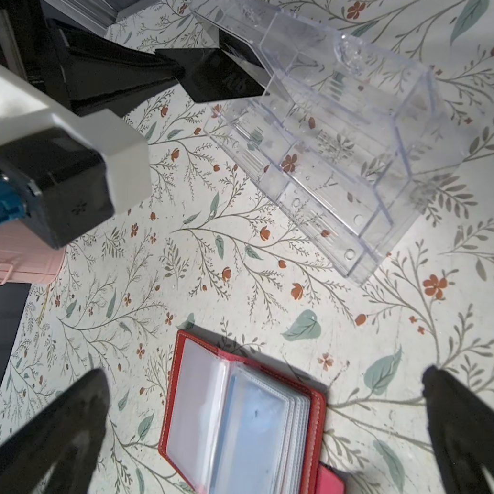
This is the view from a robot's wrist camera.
- Looking down the gripper's axis, how far ahead of the tips is the black Vip card located at (219, 73), in inches?
- Approximately 6.6 in.
- Shift the hand to face the black Vip card located at (219, 73): how much over and up or down, in inches?
- It needs 1.5 in to the left and 2.6 in up.
